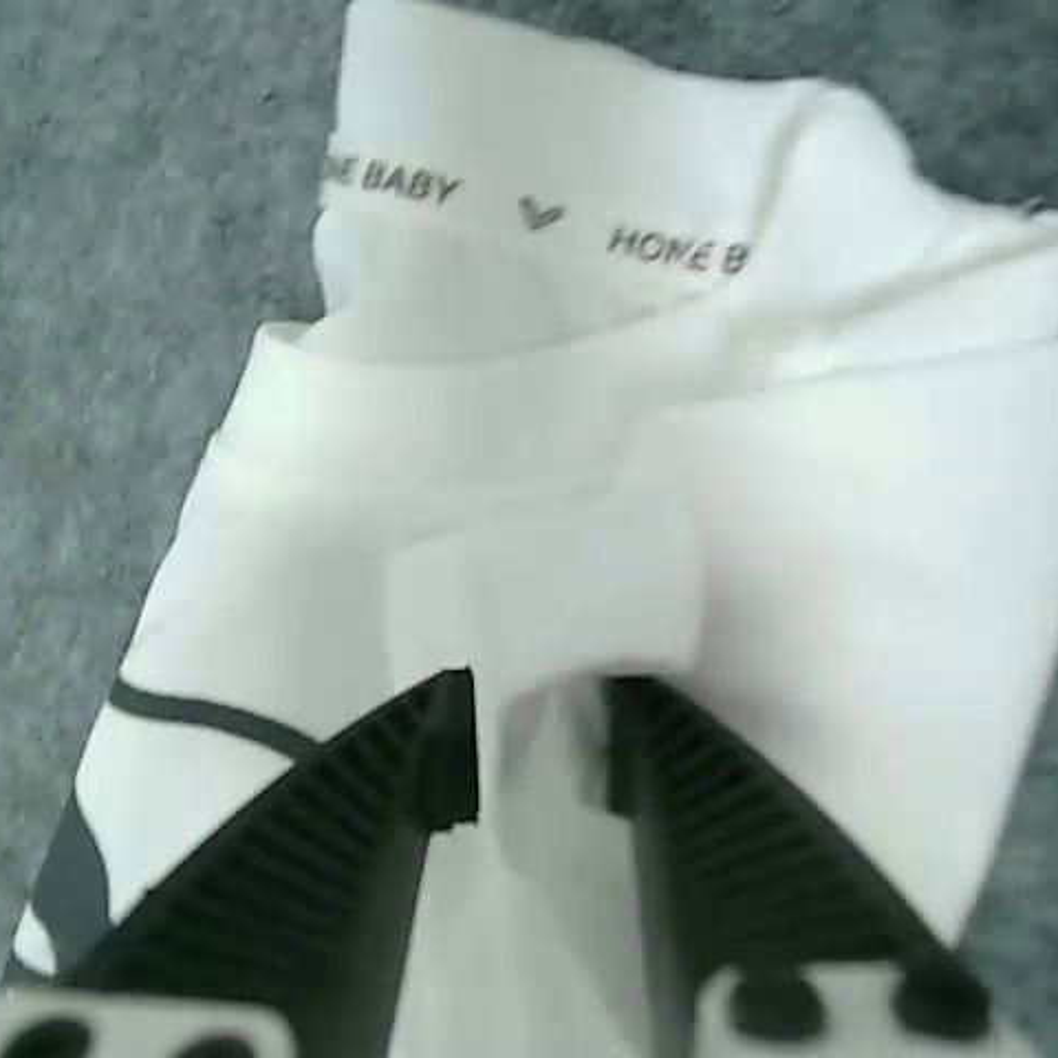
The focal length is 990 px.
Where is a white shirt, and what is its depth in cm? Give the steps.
Pixel: (779, 508)
Edge pixels: (220, 435), (1037, 710)
Apparent span = sqrt((1037 - 220)^2 + (710 - 435)^2) = 862 px
Physical span ≈ 11.7 cm
Depth = focal length * physical span / apparent span = 990 * 11.7 / 862 = 13.4 cm
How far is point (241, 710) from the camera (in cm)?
14.7
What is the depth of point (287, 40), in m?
0.174
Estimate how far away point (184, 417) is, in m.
0.174
